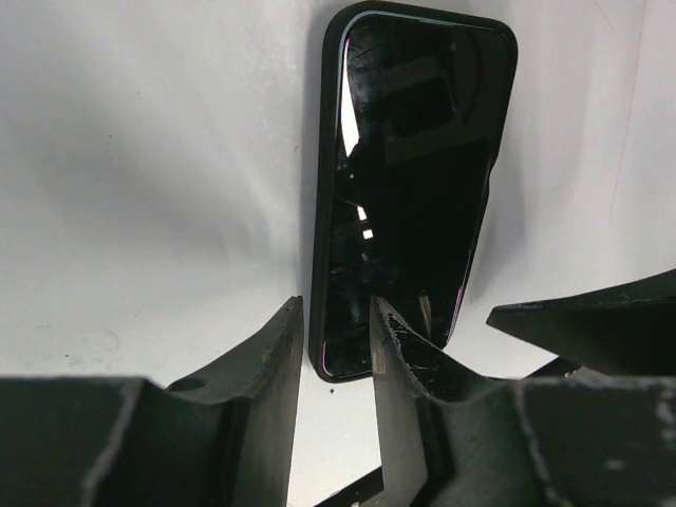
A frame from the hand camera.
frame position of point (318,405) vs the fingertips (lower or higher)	lower
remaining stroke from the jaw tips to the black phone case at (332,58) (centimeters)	5.0
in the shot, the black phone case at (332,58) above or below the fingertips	above
